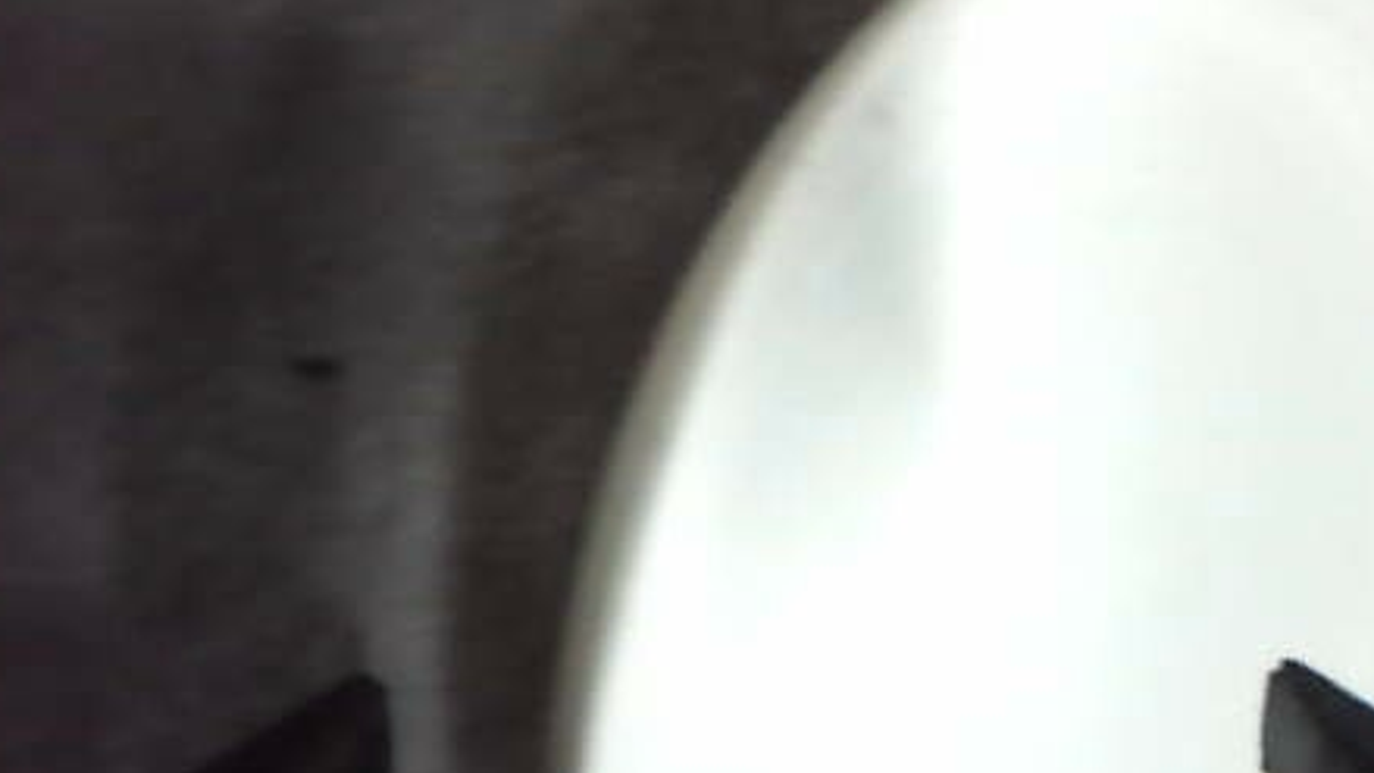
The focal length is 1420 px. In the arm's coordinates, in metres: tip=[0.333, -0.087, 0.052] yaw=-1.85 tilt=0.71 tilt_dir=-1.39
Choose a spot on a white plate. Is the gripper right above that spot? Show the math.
White plate: at (1165, 327)
Spot straight below the gripper: (661, 639)
Gap right in the picture ≈ 0.083 m
Gap up in the picture ≈ 0.031 m
Picture right, in the arm's axes = (cos(yaw), sin(yaw)) = (cos(-1.85), sin(-1.85)) = (-0.276, -0.961)
Picture up, in the arm's axes = (-sin(yaw), cos(yaw)) = (0.961, -0.276)
Move = gap right × picture right + gap up × picture up = 0.083 × (-0.276, -0.961) + 0.031 × (0.961, -0.276) = (0.007, -0.088) m
Target = tip + move = (0.333, -0.087) + (0.007, -0.088) = (0.340, -0.175) m
Length of the move = √(0.007² + (-0.088)²) = 0.088 m
Lined up (within 0.02 m)? 0.088 ≥ 0.02, so no
